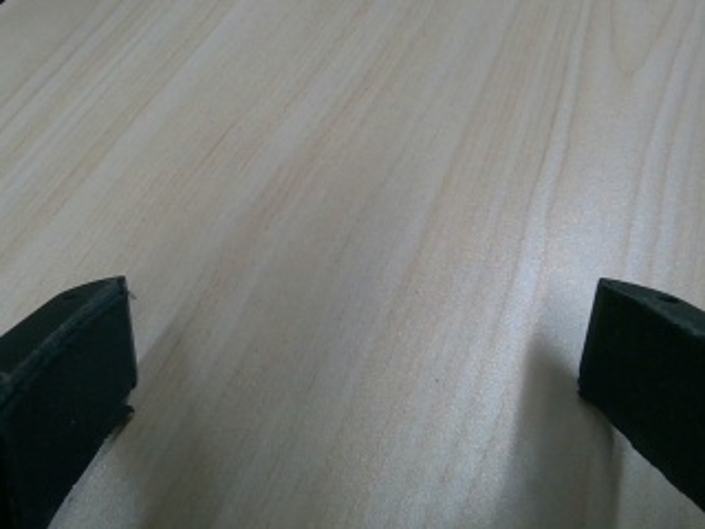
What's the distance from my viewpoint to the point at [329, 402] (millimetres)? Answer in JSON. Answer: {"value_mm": 101}
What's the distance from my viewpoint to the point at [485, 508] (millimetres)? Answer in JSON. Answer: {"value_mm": 94}
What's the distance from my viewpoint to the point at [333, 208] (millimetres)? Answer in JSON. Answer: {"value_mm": 122}
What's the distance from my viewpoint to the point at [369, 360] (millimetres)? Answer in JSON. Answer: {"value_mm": 105}
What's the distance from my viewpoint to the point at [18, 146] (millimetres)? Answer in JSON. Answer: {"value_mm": 123}
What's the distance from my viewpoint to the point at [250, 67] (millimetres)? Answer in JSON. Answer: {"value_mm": 142}
